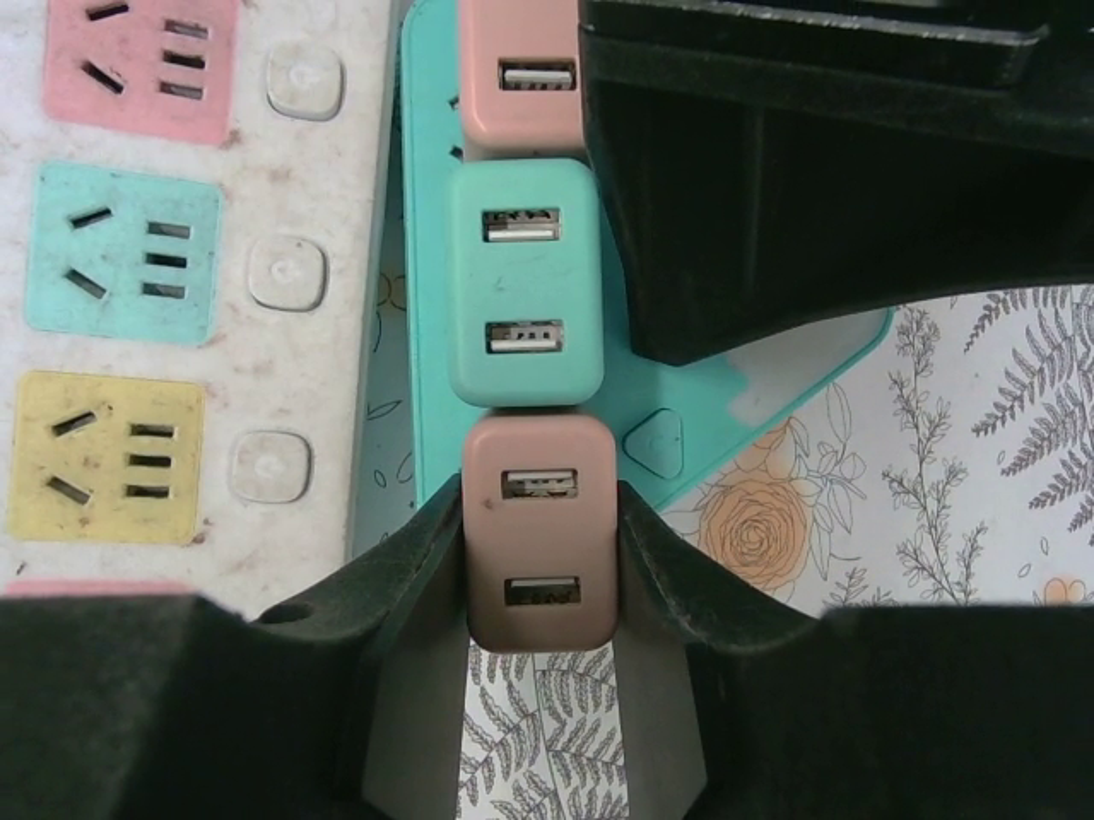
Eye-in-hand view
Calling sorted(objects, key=lambda o: o.y) on pixel coordinates with y pointing down, which is first, the pink plug @ <539, 557> or the teal plug @ <523, 282>?
Answer:
The teal plug
In image pixels, stepping by dx = x of the white power strip minus x of the pink plug @ <539, 557> moves you which way, right or left?
Answer:
Left
If someone meant to list the teal plug @ <523, 282> and the white power strip from right to left but mistakenly went left to right, which would they name first, the white power strip or the teal plug @ <523, 282>?
Answer:
The white power strip
Scanning this photo from bottom to top, which of the white power strip or the pink plug @ <539, 557> do you reach last?
Answer:
The white power strip
